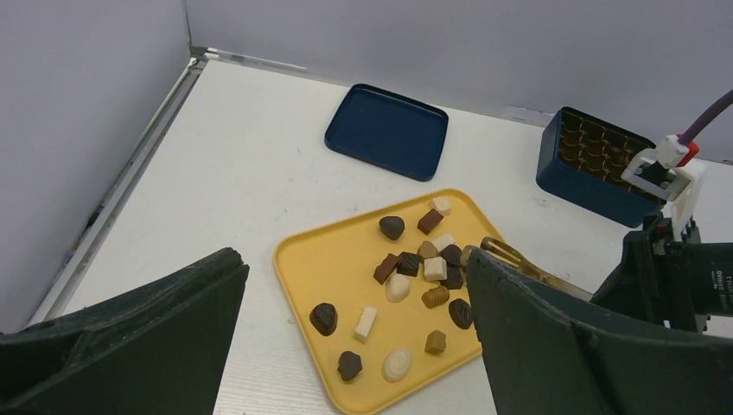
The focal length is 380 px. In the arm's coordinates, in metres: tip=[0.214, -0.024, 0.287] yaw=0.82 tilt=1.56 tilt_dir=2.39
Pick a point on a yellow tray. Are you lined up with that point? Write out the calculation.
Yellow tray: pixel (327, 258)
Spot straight below the gripper: (303, 403)
Offset right in the image ~ 0.011 m
Offset up in the image ~ 0.164 m
Image right, in the arm's axes = (cos(yaw), sin(yaw)) = (cos(0.82), sin(0.82)) = (0.682, 0.731)
Image up, in the arm's axes = (-sin(yaw), cos(yaw)) = (-0.731, 0.682)
Move = offset right * image right + offset up * image up = 0.011 * (0.682, 0.731) + 0.164 * (-0.731, 0.682) = (-0.112, 0.120) m
New position = tip + move = (0.214, -0.024) + (-0.112, 0.120) = (0.102, 0.096) m
Length of the move = sqrt((-0.112)**2 + 0.120**2) = 0.164 m
Lined up (within 0.02 m)? 0.164 >= 0.02, so no
